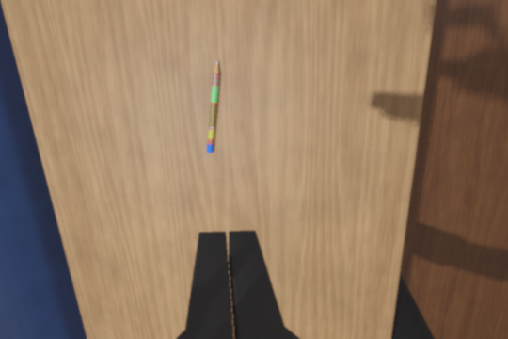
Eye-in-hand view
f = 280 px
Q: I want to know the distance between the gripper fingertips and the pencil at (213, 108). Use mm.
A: Around 288 millimeters
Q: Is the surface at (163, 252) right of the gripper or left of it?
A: Left
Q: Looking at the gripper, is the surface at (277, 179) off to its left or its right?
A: Right
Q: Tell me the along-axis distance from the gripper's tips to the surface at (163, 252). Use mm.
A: Around 269 millimeters
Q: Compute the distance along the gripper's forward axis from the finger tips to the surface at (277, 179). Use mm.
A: Around 250 millimeters
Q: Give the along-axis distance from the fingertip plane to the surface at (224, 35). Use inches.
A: Around 12.0 inches
